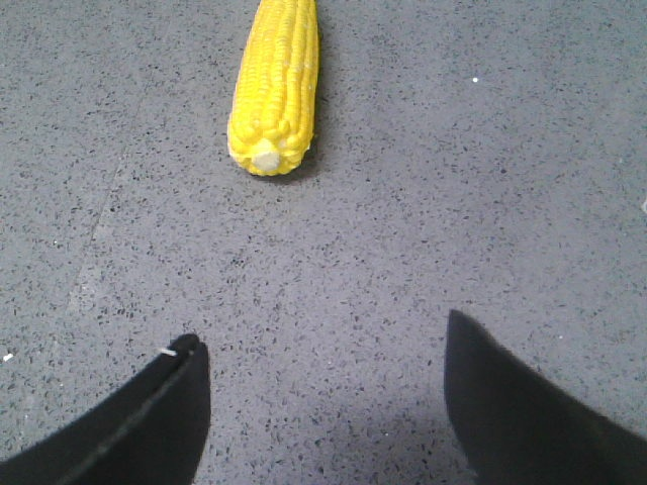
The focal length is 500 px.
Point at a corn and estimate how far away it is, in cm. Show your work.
Pixel: (273, 110)
Edges: (237, 83), (315, 89)
Size in pixels = √((315 − 237)² + (89 − 83)²) = 78 px
Real size ≈ 4.5 cm
Distance = focal length × real size / size in pixels = 500 × 4.5 / 78 = 28.8 cm
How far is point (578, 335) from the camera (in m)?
0.248
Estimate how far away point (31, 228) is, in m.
0.283
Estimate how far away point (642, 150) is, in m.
0.312
